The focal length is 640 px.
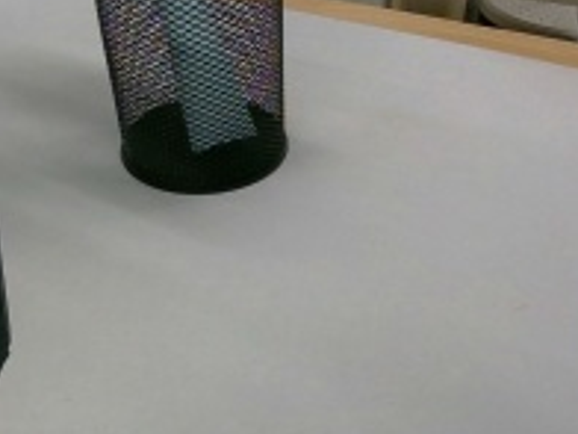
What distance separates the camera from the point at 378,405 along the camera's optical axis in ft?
0.660

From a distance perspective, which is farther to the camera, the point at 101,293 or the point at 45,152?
the point at 45,152

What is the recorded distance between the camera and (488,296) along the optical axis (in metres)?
0.240

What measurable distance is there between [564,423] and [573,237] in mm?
94

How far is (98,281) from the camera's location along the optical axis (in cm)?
24.3

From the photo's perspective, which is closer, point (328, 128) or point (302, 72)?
point (328, 128)

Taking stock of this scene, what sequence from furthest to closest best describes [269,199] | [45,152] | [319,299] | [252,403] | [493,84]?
[493,84] → [45,152] → [269,199] → [319,299] → [252,403]

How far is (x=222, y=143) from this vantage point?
281mm

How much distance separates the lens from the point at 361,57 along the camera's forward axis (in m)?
0.415

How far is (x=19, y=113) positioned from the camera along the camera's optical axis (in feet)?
1.156

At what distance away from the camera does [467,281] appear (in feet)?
0.810

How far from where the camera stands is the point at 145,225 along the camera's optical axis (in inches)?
10.70

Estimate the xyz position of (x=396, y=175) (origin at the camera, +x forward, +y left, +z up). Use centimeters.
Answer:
(30.4, -5.0, 2.0)

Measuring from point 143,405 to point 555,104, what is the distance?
0.920 ft

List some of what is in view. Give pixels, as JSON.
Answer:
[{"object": "black mesh cup", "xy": [196, 69]}]

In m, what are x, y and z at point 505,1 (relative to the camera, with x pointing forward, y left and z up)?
(1.910, -0.637, 0.637)

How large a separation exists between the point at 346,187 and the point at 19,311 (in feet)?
0.490

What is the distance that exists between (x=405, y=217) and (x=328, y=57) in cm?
17.2
